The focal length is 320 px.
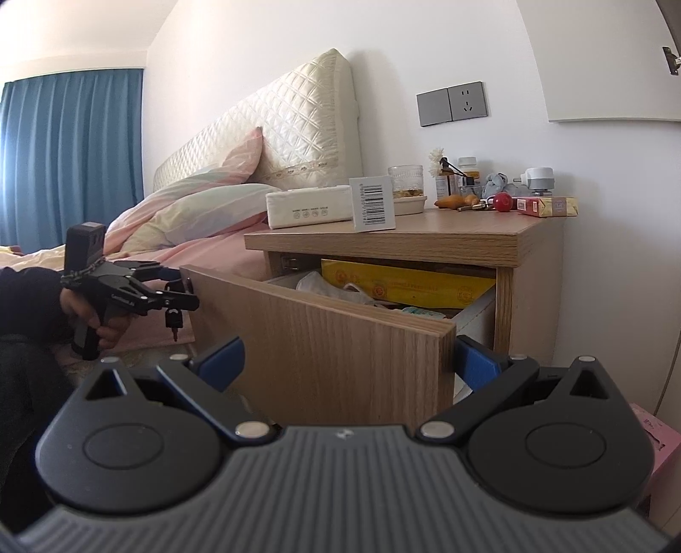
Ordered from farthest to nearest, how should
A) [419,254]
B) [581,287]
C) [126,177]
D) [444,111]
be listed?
[126,177] → [444,111] → [581,287] → [419,254]

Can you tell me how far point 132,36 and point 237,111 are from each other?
95.49 inches

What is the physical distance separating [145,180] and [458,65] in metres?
2.92

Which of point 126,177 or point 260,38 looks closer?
point 260,38

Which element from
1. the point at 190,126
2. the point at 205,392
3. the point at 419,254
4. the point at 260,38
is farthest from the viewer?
the point at 190,126

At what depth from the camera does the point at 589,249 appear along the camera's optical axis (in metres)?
0.49

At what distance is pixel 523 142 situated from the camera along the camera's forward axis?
0.54 metres

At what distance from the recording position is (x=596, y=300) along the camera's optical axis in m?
0.50

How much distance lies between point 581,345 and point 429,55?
752 mm

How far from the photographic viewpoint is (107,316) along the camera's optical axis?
11.93 inches

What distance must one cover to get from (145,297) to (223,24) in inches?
63.07

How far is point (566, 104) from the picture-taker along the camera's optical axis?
440mm

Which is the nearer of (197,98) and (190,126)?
(197,98)

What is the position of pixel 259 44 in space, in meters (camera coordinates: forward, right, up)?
(1.016, -0.347, 0.879)

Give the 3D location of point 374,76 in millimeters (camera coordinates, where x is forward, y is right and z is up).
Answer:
(739, 77, 497)

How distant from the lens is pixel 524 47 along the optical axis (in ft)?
1.54

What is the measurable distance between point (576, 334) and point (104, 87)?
3772 millimetres

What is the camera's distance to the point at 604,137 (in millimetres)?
418

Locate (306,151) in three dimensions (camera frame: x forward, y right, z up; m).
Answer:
(0.774, -0.102, 0.287)

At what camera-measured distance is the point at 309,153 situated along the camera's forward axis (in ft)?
2.52

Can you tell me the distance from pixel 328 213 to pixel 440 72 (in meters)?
0.47

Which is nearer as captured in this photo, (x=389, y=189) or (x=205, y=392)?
(x=205, y=392)

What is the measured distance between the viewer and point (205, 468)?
42mm
